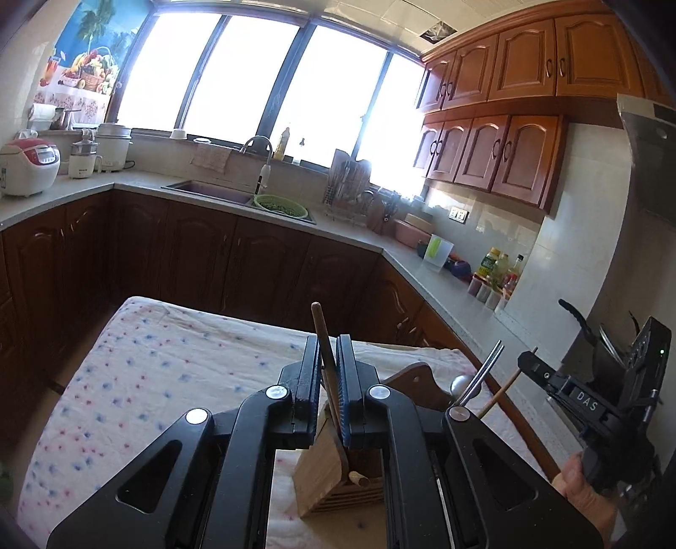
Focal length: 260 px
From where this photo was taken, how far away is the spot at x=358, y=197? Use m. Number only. 1.503
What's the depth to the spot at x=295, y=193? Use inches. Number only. 63.2
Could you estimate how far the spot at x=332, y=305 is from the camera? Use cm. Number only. 138.1
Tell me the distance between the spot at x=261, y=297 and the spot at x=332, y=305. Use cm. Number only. 37.5
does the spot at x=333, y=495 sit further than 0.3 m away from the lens No
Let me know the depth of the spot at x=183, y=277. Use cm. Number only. 117.4
